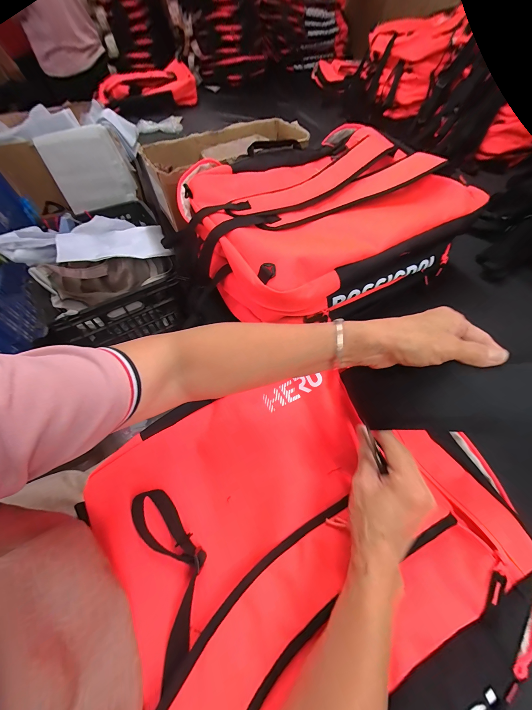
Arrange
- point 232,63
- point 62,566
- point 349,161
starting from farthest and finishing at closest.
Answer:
point 232,63 > point 349,161 > point 62,566

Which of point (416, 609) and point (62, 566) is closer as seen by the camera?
point (62, 566)

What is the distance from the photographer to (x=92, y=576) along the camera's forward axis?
0.713ft

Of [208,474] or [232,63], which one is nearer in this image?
[208,474]

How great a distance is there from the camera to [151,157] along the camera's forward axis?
61.6 centimetres

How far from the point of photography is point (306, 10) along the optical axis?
1.423 meters

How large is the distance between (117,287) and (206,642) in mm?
730

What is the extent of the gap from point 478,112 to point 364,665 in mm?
1290

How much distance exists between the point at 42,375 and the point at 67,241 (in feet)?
2.127

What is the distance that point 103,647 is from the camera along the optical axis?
20.3 centimetres

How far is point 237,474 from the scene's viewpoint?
34.9 centimetres

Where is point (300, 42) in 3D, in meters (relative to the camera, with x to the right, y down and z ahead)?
(0.212, -1.920, 1.523)

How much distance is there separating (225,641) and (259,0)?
7.946ft

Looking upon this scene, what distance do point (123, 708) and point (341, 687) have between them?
0.162 metres

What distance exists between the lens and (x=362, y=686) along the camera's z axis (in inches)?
7.61

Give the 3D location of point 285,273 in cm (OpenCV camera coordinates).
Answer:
(2.8, -11.5, 35.3)

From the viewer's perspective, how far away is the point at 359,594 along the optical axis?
0.218 m

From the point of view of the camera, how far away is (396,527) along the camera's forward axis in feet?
0.727

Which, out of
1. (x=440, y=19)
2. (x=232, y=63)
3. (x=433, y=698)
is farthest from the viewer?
(x=232, y=63)

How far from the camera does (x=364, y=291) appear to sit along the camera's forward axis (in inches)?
17.12

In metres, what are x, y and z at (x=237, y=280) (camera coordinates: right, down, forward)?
(-0.053, -0.136, 0.455)

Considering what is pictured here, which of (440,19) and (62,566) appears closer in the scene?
(62,566)

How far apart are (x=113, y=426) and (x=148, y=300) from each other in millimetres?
537
